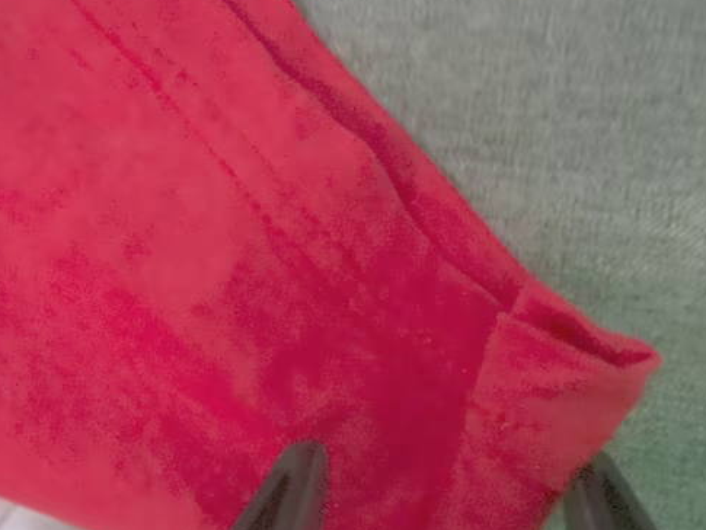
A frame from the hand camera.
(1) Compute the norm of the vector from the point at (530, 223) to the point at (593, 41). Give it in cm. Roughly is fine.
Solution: 3cm
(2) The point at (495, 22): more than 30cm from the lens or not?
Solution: no
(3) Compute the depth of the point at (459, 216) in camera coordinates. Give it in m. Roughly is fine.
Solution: 0.12m
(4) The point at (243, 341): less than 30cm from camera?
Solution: yes
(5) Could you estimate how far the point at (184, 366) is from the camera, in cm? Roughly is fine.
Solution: 12cm
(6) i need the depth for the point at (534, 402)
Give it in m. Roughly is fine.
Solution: 0.10m
